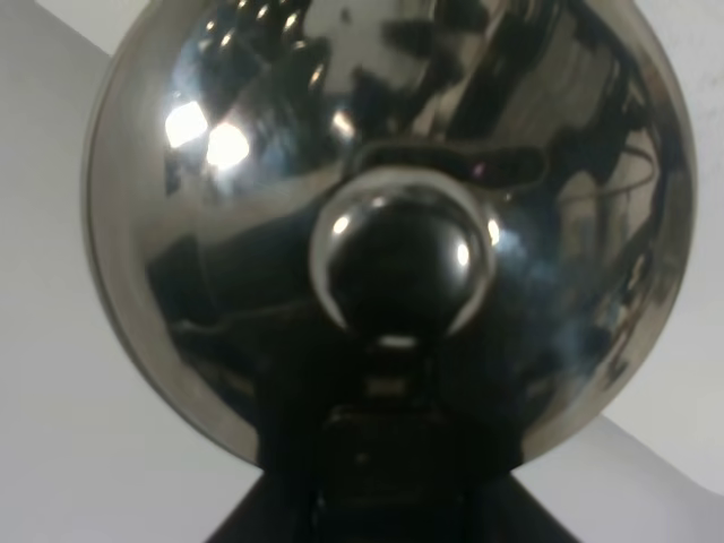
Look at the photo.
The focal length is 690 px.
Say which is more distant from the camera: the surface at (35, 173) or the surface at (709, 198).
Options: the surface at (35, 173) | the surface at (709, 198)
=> the surface at (35, 173)
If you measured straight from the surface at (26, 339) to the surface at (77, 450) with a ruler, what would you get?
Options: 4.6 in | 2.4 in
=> 2.4 in
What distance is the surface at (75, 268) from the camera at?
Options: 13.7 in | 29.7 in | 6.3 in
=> 13.7 in
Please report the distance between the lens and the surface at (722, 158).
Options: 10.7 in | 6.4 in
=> 10.7 in
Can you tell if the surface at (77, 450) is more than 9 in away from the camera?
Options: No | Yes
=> Yes
